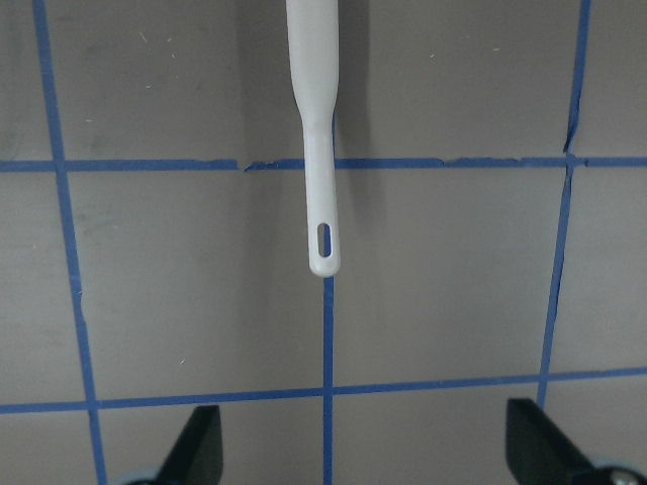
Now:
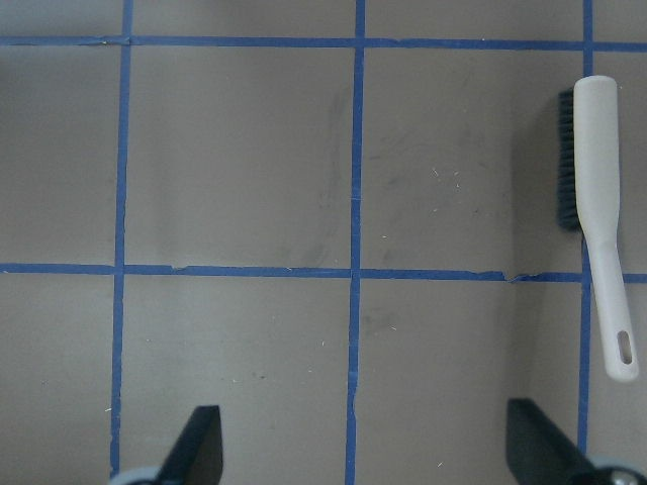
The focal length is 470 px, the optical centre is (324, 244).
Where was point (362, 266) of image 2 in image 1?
[67, 157]
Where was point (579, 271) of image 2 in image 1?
hidden
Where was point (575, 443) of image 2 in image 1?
[321, 334]
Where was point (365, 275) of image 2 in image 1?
[72, 167]
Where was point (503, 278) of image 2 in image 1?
[236, 166]
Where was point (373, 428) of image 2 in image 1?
[106, 333]
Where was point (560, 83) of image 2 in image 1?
out of view
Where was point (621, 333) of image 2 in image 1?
[321, 226]
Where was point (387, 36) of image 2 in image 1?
out of view
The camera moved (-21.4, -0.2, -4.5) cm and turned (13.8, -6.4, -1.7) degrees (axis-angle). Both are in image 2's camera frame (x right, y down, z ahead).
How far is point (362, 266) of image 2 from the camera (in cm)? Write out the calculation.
Match in image 1: (67, 157)
Lens distortion: small
With the camera's turn undone = (67, 157) rotated by (-13.8, 6.4, 1.7) degrees = (136, 266)
Parallax in x = 136 - 362 = -226 px
Pixels from centre = 136 - 324 = -188 px
Depth = (focal length * move right - pixels from centre * move ahead) / parallax = (470 * (-21.4) - (-188) * (-4.5)) / (-226) = (-10058 - 846) / (-226) = -10904 / (-226) = 48.2 cm
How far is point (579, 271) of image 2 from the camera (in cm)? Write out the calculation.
Match in image 1: hidden, so can't triangulate
Depth ~ 47.9 cm
